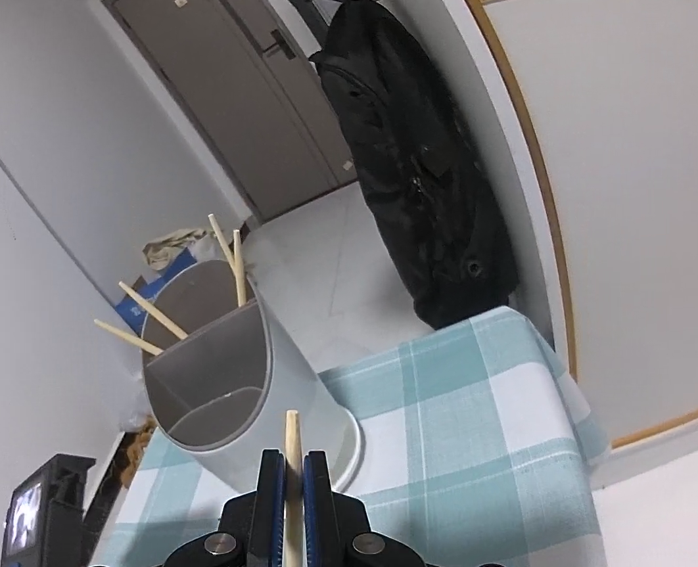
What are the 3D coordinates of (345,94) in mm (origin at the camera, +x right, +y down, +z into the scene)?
(2, -203, 402)

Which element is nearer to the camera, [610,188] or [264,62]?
[610,188]

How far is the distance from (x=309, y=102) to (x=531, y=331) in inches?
90.63

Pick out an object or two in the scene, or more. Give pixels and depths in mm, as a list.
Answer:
- single chopstick (294, 558): 101 mm

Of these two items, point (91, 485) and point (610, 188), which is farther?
point (91, 485)

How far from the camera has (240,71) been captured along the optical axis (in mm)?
2188

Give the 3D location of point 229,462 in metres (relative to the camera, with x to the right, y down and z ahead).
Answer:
(-0.074, 0.111, 0.227)

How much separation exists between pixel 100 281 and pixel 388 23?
4.607 feet

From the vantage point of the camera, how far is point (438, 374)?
0.333 meters

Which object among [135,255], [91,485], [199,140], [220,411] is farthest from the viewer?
[199,140]

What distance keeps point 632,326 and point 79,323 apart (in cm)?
148.5

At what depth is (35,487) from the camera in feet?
0.528

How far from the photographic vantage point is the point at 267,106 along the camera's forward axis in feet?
7.593

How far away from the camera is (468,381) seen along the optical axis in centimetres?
31.0

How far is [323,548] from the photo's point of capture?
7.0 cm

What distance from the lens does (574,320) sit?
1.160ft

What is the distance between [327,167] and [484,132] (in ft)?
7.408

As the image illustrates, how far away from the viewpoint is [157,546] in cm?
28.8
